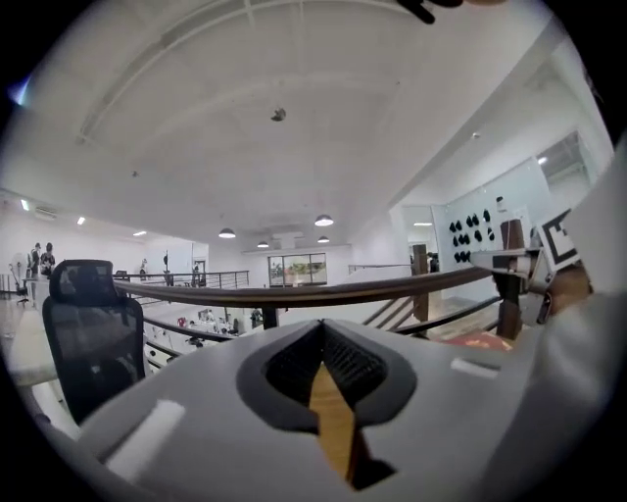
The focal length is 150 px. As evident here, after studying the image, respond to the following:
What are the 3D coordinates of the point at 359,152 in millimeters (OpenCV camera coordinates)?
(970, -2128, 2839)

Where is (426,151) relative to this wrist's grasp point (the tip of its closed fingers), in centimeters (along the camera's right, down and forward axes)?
(127.9, -117.9, 116.2)

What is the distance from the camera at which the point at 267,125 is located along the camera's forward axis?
2024mm

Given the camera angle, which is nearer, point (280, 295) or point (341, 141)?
point (280, 295)

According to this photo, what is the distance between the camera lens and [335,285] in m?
0.56

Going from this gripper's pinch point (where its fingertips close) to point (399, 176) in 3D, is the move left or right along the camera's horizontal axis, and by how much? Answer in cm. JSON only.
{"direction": "right", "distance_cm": 130.4}

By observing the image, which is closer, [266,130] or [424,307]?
[424,307]

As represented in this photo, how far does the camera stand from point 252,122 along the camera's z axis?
1881mm

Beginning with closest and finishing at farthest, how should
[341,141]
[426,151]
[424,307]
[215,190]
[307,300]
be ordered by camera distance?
[307,300] → [426,151] → [424,307] → [341,141] → [215,190]

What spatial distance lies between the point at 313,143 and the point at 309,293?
3038mm

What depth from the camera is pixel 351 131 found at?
91.52 inches

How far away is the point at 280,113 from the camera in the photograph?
1.35 meters

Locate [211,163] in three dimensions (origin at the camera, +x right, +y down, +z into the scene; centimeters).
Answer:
(-222.6, -184.2, 251.5)

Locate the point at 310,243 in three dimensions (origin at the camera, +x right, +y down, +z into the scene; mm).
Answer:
(-215, -235, 6465)

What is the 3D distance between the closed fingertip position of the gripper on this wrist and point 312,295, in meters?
0.45

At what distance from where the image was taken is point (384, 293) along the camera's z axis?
1.754 feet

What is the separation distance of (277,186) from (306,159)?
1187 millimetres

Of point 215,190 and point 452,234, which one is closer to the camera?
point 452,234

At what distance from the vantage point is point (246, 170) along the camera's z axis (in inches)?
117.36

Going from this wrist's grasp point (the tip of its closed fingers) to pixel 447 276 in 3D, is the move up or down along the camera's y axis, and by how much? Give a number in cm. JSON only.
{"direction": "down", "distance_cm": 7.1}

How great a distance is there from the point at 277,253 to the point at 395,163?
5.72 meters

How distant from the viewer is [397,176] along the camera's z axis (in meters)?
2.03

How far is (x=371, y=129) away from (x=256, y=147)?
88.83 inches

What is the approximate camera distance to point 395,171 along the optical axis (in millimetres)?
2053

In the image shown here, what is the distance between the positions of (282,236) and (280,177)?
308.1 cm

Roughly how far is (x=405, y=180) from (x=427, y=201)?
6.397 feet

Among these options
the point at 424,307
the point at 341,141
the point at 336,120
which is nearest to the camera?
the point at 424,307
